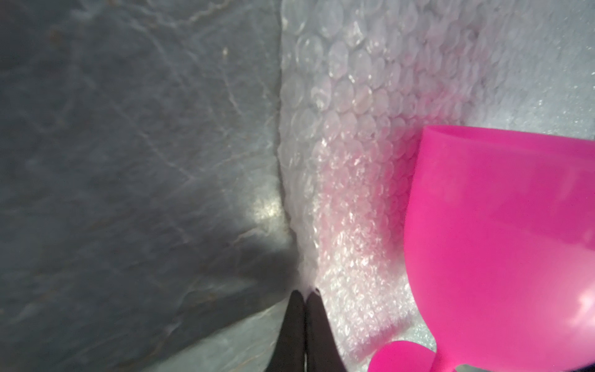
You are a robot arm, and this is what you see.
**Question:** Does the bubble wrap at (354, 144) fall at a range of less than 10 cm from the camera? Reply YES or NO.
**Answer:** YES.

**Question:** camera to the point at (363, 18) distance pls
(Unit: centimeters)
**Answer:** Approximately 6.6 cm.

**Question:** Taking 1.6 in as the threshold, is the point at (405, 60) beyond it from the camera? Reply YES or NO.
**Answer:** YES.

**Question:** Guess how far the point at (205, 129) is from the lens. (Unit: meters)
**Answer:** Approximately 0.061 m.

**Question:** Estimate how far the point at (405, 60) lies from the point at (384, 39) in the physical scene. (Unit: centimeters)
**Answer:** Approximately 1.3 cm.

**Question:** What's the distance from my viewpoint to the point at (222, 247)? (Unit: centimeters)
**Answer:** Approximately 7.6 cm.

